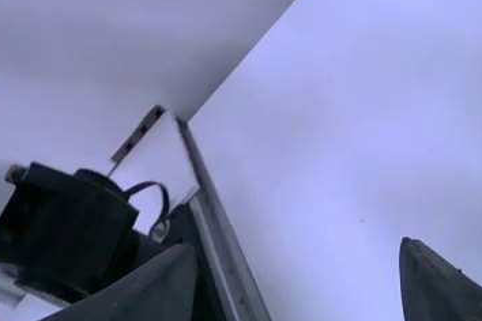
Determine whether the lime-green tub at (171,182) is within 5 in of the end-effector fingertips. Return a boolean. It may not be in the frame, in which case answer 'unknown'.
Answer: unknown
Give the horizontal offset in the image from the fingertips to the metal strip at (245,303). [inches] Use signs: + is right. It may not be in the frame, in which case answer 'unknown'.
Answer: -1.7
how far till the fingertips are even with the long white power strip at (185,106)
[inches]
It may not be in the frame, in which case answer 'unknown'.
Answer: unknown
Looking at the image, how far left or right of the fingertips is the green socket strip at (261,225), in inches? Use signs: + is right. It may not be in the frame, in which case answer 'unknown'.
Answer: unknown
